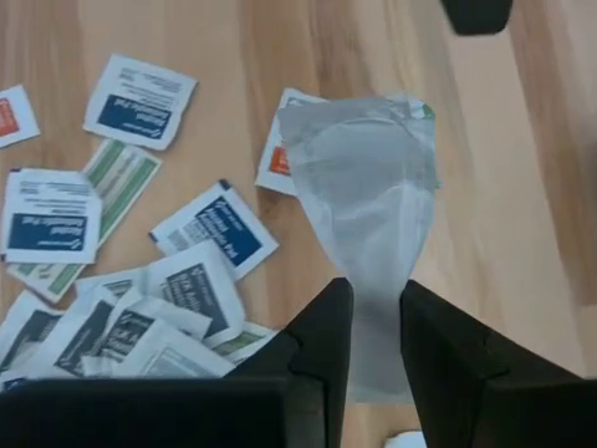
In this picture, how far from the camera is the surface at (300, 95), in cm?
24.3 centimeters
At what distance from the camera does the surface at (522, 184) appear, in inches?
9.3 inches
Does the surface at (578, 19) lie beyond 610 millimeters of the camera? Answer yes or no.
no
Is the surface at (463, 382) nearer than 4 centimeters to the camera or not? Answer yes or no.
no
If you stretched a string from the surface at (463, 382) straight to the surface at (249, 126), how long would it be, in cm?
20.1 centimeters
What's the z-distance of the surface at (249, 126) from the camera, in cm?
23.8 centimeters
